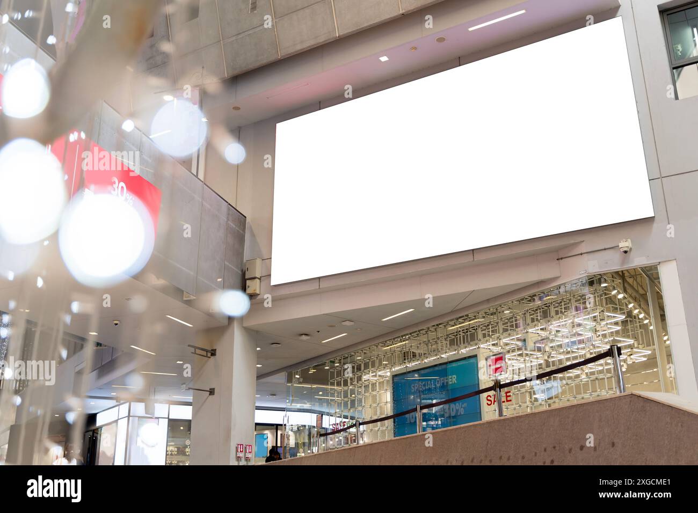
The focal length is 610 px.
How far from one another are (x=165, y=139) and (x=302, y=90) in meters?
3.29

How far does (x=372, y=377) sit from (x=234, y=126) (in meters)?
7.11

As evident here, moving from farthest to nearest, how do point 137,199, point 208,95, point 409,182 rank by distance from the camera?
point 208,95
point 409,182
point 137,199

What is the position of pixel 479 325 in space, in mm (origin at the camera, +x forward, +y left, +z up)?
(12492, -2675, -1429)

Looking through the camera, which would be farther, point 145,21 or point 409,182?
point 409,182

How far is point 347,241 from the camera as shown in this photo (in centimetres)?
1280

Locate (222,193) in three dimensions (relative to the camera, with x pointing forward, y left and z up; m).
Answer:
(14.94, 3.11, 1.55)

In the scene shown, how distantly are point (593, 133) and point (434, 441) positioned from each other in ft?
21.4

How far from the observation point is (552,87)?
447 inches

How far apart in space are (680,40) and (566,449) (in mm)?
8622

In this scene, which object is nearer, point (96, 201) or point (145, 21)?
point (145, 21)

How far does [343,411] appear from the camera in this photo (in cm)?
1473

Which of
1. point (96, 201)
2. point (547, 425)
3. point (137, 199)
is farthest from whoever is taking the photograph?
point (137, 199)

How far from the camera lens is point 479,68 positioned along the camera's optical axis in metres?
12.2

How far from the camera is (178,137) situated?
14867mm

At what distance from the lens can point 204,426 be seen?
13312 millimetres

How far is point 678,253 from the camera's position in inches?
386

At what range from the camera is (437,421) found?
10.3m

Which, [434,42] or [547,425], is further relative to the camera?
[434,42]

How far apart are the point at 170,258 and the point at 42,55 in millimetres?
7424

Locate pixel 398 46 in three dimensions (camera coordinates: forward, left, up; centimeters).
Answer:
(1245, -102, 429)

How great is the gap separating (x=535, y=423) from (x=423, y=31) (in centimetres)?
869

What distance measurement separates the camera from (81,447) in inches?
990
